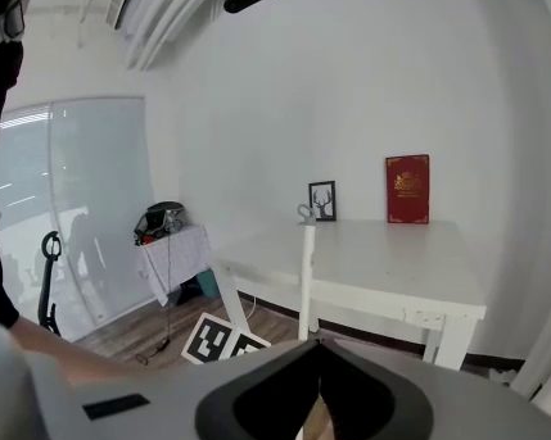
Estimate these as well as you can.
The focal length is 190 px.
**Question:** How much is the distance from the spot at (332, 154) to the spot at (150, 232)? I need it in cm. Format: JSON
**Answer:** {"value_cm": 168.0}

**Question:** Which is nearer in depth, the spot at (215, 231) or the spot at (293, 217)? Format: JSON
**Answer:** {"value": "spot at (293, 217)"}

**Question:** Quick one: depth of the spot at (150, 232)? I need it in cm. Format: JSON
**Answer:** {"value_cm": 171.6}

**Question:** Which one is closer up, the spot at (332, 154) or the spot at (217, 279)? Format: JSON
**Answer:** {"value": "spot at (217, 279)"}

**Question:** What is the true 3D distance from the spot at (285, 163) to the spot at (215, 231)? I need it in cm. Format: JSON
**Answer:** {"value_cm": 106.1}

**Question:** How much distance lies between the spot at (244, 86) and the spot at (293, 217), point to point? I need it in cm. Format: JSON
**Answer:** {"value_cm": 94.8}

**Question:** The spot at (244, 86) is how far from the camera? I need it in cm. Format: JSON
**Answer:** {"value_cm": 122.9}

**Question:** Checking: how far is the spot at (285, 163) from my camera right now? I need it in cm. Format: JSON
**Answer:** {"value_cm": 110.4}

